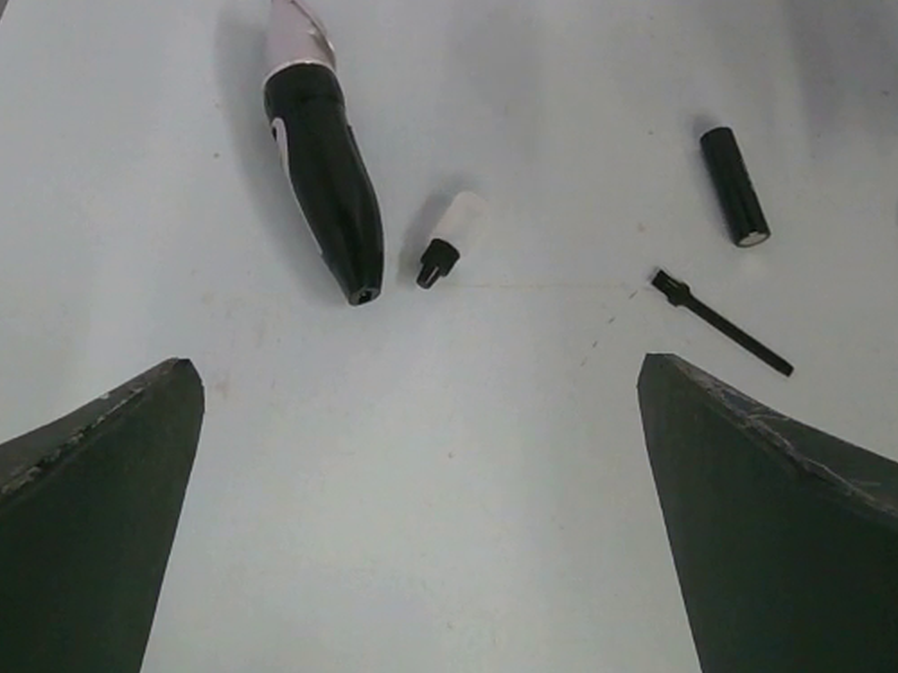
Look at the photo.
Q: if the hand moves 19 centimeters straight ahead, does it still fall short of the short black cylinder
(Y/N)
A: Y
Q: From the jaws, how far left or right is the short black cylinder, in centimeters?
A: right: 16.1
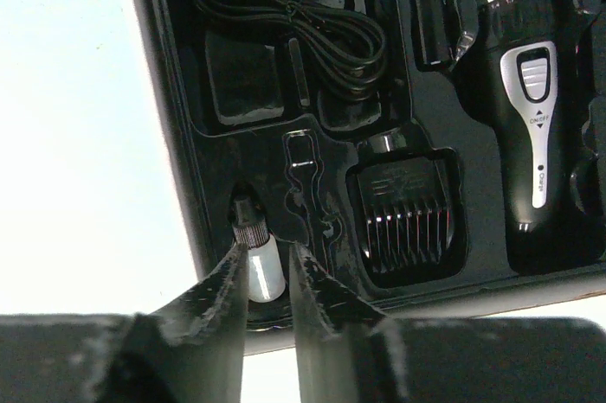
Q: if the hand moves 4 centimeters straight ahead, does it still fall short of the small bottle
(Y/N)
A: N
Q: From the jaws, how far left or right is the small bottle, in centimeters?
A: left: 0.8
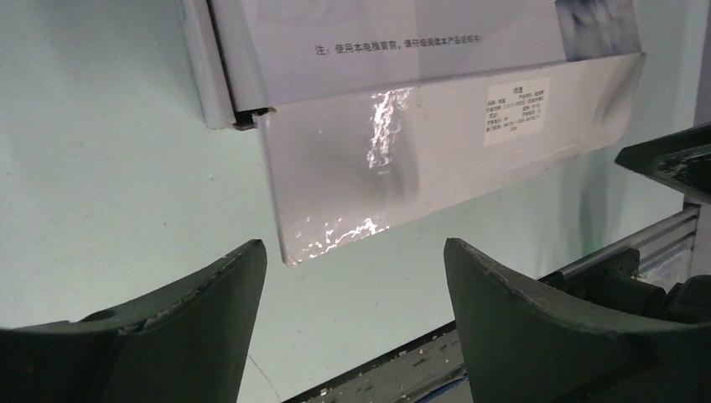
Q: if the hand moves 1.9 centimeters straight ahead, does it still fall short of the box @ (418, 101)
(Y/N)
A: Y
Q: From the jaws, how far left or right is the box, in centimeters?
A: right: 2.6
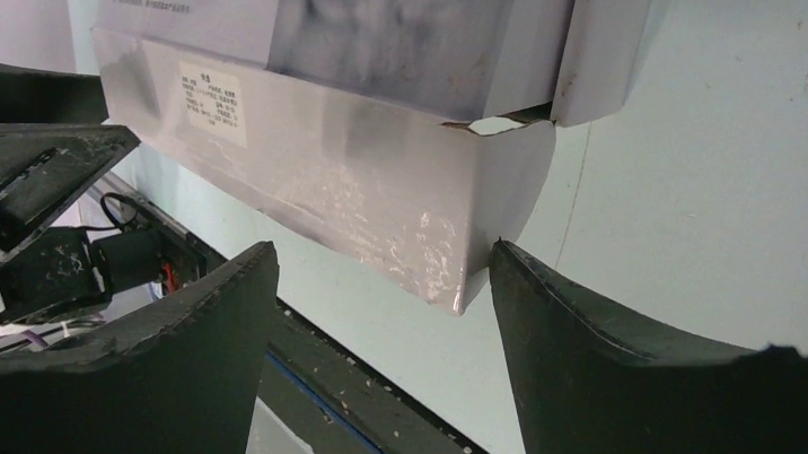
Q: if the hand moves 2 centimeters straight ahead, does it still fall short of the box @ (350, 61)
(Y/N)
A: Y
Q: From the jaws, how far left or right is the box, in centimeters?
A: left: 1.0
